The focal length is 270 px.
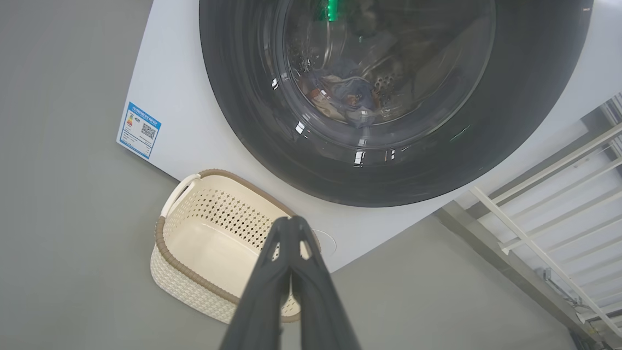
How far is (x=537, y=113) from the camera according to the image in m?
0.344

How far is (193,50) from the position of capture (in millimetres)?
396

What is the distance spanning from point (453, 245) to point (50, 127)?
1.603 meters

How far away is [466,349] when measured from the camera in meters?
0.870

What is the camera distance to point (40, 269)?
1.117 feet

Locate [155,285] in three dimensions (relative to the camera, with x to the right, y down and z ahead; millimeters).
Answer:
(-257, 184, 425)

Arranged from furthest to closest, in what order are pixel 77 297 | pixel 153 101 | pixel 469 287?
pixel 469 287, pixel 153 101, pixel 77 297

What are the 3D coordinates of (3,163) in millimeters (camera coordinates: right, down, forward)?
(-498, -19, 386)

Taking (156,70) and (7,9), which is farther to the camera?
(7,9)

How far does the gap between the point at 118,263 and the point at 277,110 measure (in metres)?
0.357

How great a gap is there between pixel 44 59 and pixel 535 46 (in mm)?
901

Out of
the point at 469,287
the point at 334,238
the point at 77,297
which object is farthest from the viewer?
the point at 469,287

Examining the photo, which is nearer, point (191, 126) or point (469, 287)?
point (191, 126)

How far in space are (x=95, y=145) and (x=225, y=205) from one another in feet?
0.945

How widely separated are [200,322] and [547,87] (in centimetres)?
59.9

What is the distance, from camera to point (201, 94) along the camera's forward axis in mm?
438

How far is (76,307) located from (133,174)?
0.863 ft

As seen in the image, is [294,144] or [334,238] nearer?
[294,144]

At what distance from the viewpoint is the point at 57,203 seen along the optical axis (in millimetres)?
405

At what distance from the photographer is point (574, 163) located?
133.9 centimetres

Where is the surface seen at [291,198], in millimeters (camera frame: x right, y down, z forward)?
(-41, 50, 549)

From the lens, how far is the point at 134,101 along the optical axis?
46.6 cm

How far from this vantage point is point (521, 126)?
35.6 cm
